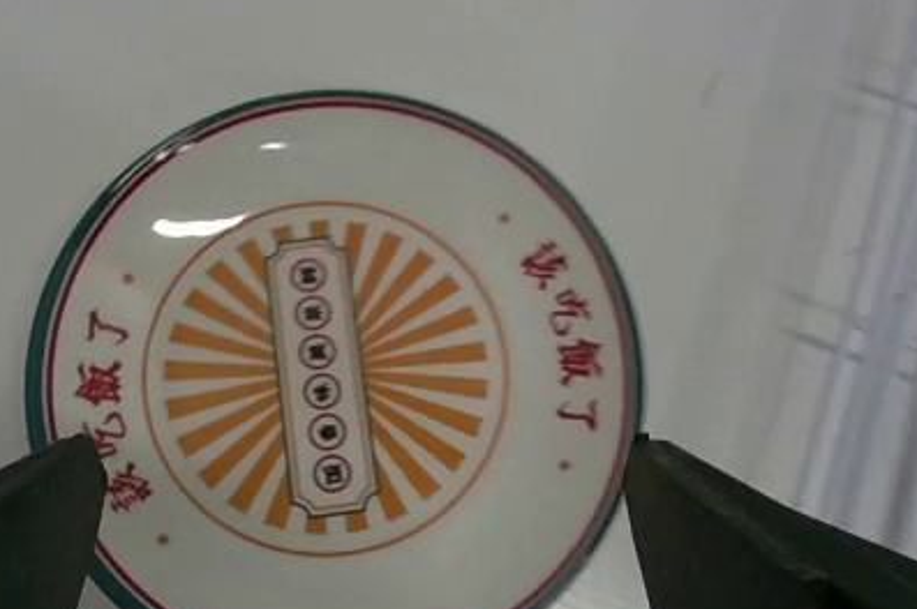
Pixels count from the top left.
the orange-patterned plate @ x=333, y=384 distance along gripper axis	109 mm
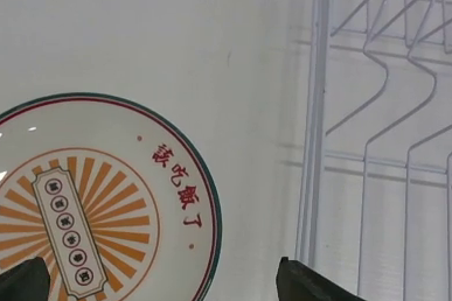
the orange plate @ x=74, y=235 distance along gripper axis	117 mm
